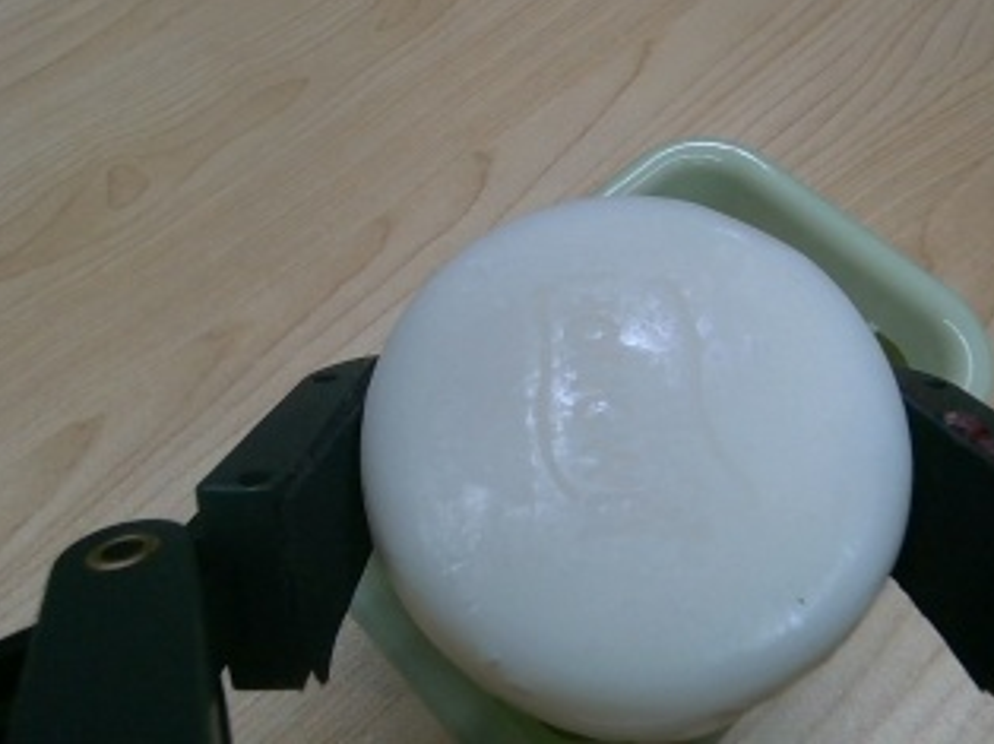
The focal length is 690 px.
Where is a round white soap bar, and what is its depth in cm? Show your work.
Location: (637, 438)
Edges: (412, 615), (853, 307)
Size in pixels = √((853 − 412)² + (615 − 307)²) = 538 px
Physical size ≈ 6.1 cm
Depth = focal length × physical size / size in pixels = 690 × 6.1 / 538 = 7.8 cm
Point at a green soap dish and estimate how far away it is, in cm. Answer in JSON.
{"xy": [707, 172], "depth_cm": 14.7}
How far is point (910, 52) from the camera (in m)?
0.21
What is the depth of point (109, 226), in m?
0.18
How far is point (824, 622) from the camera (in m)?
0.07
